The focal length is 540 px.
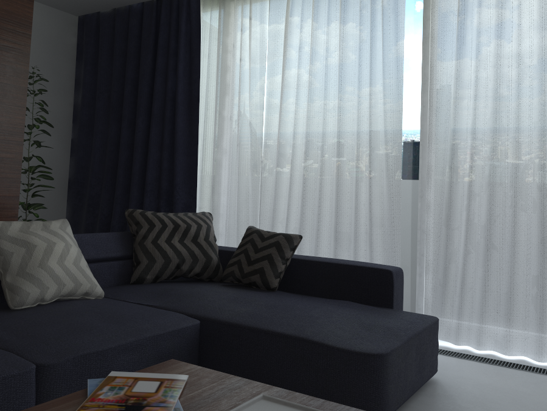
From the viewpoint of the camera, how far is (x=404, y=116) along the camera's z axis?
365 cm

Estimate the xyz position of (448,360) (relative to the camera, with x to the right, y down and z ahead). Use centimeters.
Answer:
(97, 85, 307)

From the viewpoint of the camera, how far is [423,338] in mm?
2514

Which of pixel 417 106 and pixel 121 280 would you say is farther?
pixel 417 106

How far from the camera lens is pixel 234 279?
127 inches

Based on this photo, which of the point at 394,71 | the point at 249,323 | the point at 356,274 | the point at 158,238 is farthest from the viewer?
the point at 394,71

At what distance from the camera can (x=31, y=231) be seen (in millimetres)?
2592

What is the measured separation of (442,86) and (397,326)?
1649mm

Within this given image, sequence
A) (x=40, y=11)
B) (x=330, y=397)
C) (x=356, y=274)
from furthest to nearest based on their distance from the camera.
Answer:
1. (x=40, y=11)
2. (x=356, y=274)
3. (x=330, y=397)

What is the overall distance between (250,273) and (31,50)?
3219 millimetres

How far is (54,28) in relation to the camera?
498cm

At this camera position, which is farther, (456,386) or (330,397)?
(456,386)

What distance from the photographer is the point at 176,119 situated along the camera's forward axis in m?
4.47

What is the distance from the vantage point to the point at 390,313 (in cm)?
273

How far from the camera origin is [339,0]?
3836 mm

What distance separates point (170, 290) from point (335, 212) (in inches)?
53.2

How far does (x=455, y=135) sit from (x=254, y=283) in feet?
4.94

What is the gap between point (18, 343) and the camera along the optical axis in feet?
6.43

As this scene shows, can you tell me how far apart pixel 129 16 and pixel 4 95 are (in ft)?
5.46

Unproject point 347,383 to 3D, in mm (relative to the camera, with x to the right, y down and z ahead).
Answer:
(286, 683, 2142)

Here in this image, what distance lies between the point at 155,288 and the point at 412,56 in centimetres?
227

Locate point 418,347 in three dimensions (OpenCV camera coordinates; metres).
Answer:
(0.65, 0.63, 2.46)

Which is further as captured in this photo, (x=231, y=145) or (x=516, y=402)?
(x=231, y=145)
